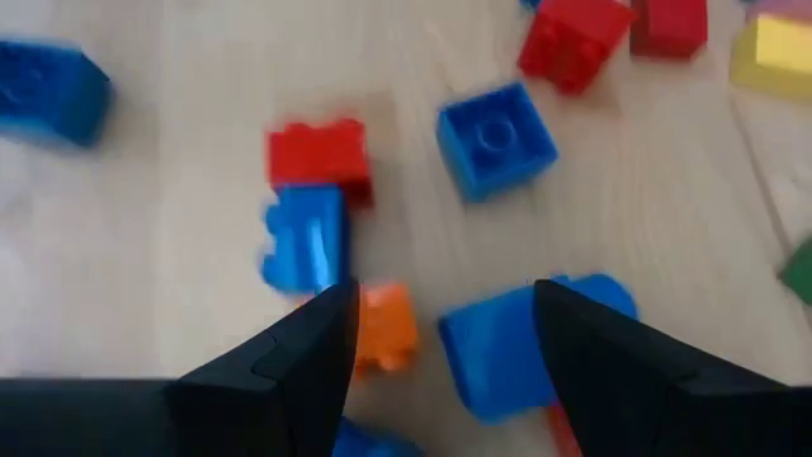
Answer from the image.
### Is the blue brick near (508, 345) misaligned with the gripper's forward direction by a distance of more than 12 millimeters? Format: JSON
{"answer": true}

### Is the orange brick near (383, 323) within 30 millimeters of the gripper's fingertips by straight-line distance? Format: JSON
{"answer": true}

